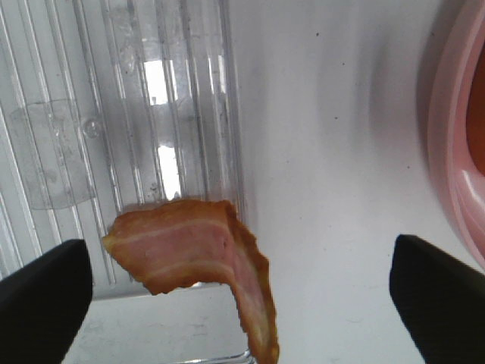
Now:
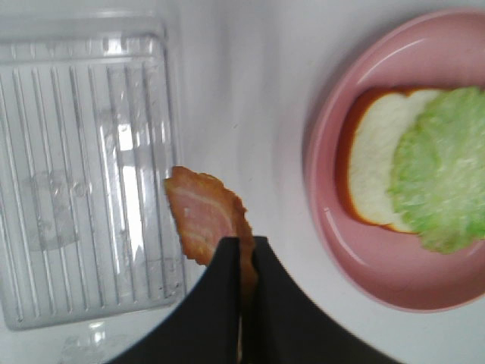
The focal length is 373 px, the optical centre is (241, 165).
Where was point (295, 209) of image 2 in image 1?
[395, 160]
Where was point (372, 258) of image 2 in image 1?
out of view
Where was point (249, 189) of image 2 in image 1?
[331, 130]
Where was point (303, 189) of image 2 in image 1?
[411, 130]
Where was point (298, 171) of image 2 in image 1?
[407, 104]
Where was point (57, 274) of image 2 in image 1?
hidden
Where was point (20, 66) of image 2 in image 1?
out of view
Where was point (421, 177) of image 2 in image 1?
out of view
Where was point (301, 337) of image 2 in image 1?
on the gripper
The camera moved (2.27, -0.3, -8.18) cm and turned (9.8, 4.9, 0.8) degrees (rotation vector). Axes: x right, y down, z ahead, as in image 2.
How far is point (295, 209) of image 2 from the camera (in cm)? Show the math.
Match in image 1: (395, 160)
Lens distortion: small
Corrected for the turn = (395, 160) rotated by (-9.8, -4.9, -0.8) degrees = (361, 222)
Shift in x = 361 - 295 = 66 px
Pixels from centre = 361 - 241 = 120 px
Depth = (focal length * move right - pixels from centre * move ahead) / shift = (373 * 2.27 - 120 * (-8.18)) / 66 = (846.71 - (-981.6)) / 66 = 1828.31 / 66 = 27.7 cm
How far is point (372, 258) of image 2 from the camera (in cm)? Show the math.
Match in image 1: out of view, so can't triangulate
Estimated depth ≈ 28.9 cm
